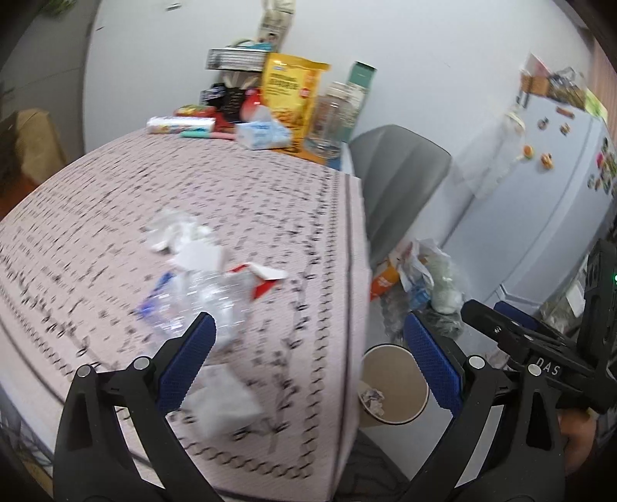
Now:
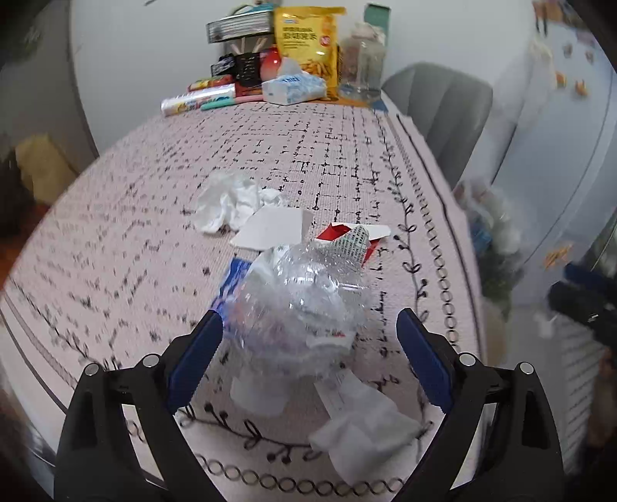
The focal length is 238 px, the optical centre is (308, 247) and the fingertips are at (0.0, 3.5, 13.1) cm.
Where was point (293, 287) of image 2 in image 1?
[198, 299]
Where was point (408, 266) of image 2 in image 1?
[295, 305]
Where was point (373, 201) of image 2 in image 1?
[286, 250]
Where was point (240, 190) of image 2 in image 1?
[183, 224]
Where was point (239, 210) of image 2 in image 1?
[180, 239]
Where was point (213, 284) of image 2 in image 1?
[150, 287]
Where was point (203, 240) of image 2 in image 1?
[150, 255]
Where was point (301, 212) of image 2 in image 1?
[221, 250]
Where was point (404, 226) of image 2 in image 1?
[304, 274]
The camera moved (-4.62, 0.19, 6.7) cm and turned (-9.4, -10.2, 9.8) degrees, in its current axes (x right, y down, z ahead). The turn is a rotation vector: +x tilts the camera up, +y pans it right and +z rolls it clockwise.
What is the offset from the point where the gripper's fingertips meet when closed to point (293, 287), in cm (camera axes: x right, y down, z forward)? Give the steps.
Match in image 1: (198, 299)
Lens distortion: too large to triangulate
Depth ≈ 12.0 cm
Right of the camera = (x − centre x) × depth ÷ focal length = (293 − 308) × 12.0 ÷ 238 = -0.8 cm
Down from the camera = (y − centre y) × depth ÷ focal length = (287 − 247) × 12.0 ÷ 238 = 2.0 cm
Offset = (right, down, depth) − fingertips = (-0.8, 2.0, 12.0) − (0.0, 3.5, 13.1) = (-0.8, -1.5, -1.1) cm
Between the fingers? maybe
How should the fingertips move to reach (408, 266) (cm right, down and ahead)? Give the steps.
Match in image 1: (295, 305)
Lens distortion: too large to triangulate
Depth ≈ 18.9 cm
Right of the camera ≈ 8.5 cm
Down from the camera ≈ 1.6 cm
Offset = (right, down, depth) − fingertips = (8.5, 1.6, 18.9) − (0.0, 3.5, 13.1) = (8.5, -1.9, 5.8) cm
Between the fingers? no
